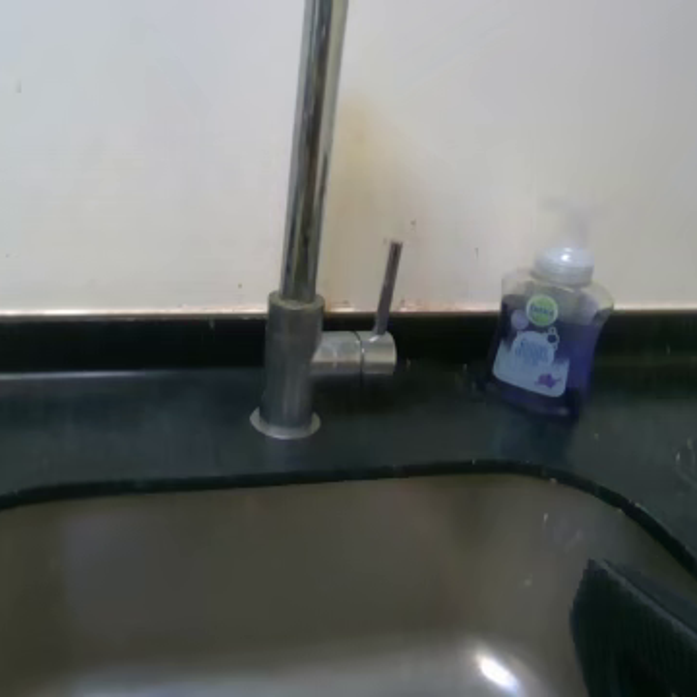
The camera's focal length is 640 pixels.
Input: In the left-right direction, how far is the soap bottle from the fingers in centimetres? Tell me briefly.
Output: Close to 20.7 cm to the right.
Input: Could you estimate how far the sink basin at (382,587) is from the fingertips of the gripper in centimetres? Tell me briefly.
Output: Something like 36.1 cm.
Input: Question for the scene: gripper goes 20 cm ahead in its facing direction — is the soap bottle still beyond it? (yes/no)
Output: yes
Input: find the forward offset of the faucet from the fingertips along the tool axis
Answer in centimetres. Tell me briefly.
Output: Still 29.8 cm.
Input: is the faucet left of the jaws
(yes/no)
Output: no
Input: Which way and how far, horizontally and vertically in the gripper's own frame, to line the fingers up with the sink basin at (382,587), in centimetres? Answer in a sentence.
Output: The gripper should go 7.3 cm to the right and 26.8 cm down.
